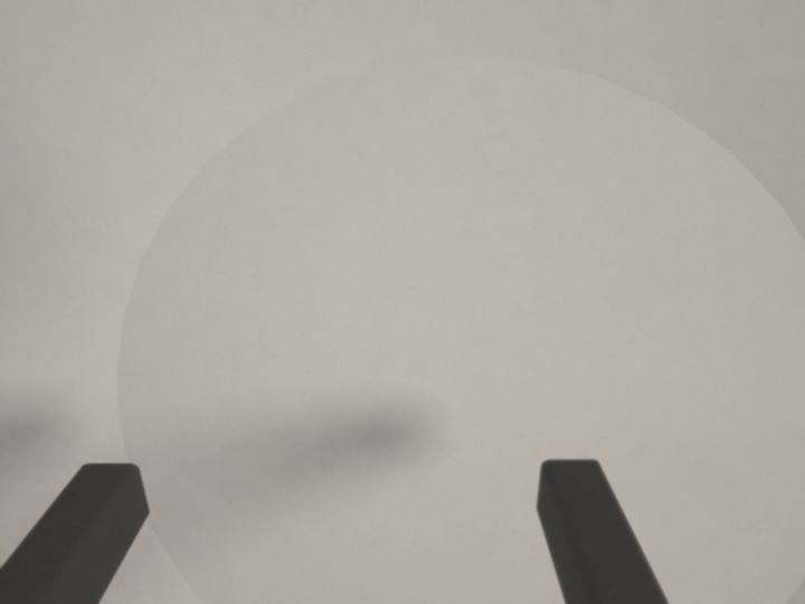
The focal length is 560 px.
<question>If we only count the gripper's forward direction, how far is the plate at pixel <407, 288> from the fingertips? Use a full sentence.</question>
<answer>The forward offset of the plate at pixel <407, 288> from the gripper's fingertips along the tool axis is 3.3cm.</answer>
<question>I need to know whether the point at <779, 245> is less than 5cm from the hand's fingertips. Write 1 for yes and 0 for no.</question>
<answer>0</answer>
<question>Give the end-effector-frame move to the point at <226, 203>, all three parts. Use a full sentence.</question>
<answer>Seen from the gripper's frame, the fingertips reach the point at <226, 203> by moving 2.5cm to the left, 3.5cm up and 4.1cm forward.</answer>
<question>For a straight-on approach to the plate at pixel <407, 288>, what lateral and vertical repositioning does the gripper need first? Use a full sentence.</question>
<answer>The horizontal and vertical correction to target the plate at pixel <407, 288> is 1.1cm to the right and 2.1cm up.</answer>
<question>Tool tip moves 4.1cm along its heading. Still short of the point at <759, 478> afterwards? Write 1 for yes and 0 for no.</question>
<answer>0</answer>
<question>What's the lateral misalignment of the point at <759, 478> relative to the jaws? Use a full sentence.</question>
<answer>In the left-right direction, the point at <759, 478> is displaced from the claw by 7.8cm to the right.</answer>
